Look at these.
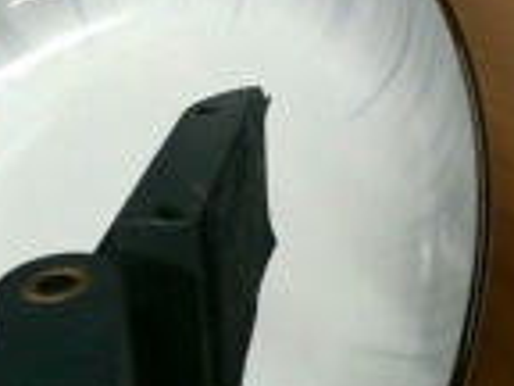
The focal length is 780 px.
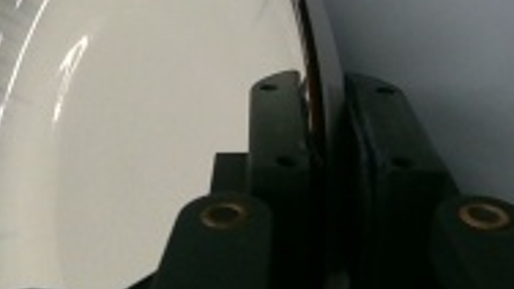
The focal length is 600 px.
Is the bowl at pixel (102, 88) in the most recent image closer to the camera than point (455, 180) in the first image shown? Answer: no
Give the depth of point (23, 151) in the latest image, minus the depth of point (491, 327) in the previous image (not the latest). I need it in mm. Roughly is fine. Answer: 72 mm
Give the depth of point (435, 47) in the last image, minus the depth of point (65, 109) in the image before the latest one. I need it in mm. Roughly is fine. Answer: -82 mm
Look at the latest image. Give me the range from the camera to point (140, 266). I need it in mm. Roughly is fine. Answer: 161 mm
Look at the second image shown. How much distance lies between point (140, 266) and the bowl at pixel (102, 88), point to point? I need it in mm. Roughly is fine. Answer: 58 mm
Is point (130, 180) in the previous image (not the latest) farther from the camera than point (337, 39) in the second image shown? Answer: yes
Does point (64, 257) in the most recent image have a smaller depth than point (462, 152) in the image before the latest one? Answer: no
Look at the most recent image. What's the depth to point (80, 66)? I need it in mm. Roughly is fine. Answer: 193 mm
